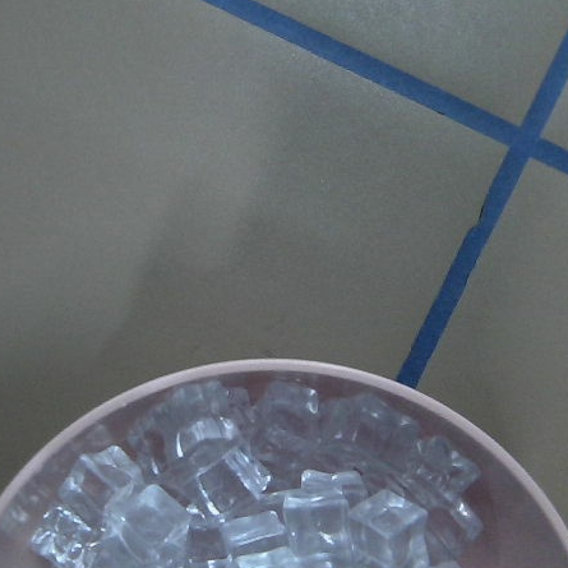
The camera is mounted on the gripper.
Measured along its longest side, the ice at (259, 532) is about 2.2 cm.
Going straight from the ice at (259, 532) to the pink bowl at (526, 552) covers 8.9 cm.
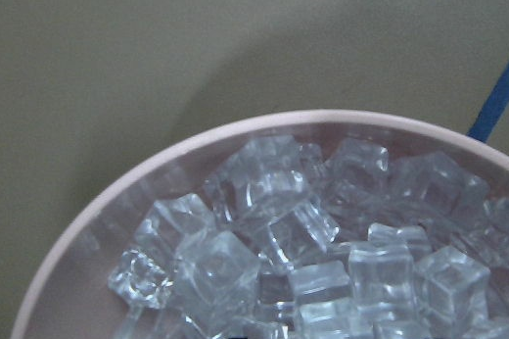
Going straight from the ice at (317, 282) to the pink bowl at (69, 311) covers 8.8 cm.
